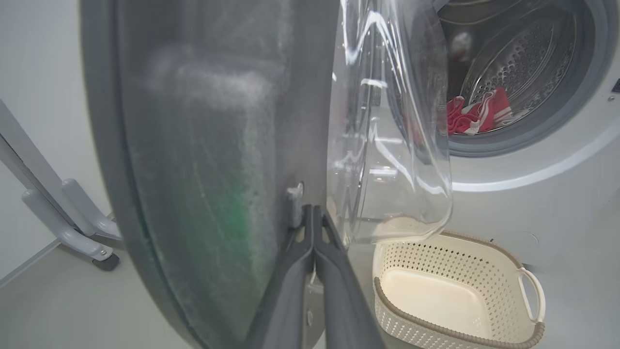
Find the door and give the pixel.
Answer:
(203, 146)

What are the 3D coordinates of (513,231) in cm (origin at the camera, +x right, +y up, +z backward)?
(45.1, -10.4, -51.5)

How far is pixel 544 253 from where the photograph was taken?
522 millimetres

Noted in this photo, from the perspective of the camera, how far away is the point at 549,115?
40.8cm

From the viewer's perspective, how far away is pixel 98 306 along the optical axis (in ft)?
1.46

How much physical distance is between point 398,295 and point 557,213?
1.178 feet

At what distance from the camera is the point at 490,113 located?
46.8 centimetres

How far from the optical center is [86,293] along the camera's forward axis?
458 mm

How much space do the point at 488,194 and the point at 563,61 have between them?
0.27 metres

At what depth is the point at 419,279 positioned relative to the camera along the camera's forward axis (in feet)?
1.82

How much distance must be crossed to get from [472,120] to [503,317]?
37.9 centimetres

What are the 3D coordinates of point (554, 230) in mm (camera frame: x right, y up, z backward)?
(512, -95, -477)

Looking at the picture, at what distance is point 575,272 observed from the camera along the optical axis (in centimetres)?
61.4

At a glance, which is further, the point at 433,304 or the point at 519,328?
the point at 433,304

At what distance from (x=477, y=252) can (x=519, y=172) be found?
0.589ft

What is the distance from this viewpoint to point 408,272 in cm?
56.5
